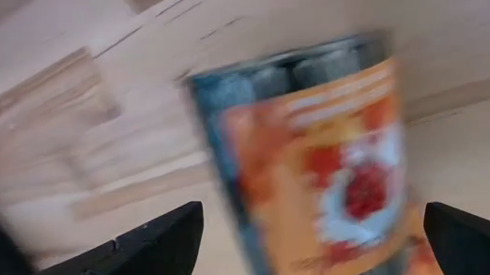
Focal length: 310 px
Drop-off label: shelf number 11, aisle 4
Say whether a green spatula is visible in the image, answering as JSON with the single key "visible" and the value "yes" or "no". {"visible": "no"}
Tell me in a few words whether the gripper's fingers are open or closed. Open, spread apart
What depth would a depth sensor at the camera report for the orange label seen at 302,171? From the lens, the orange label seen at 302,171 is about 0.09 m away.
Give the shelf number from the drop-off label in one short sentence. The shelf number is 11.
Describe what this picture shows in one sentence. A blurry view of a dark package with an orange, red and white label on a light wooden surface, with black gripper fingers at the lower edges.
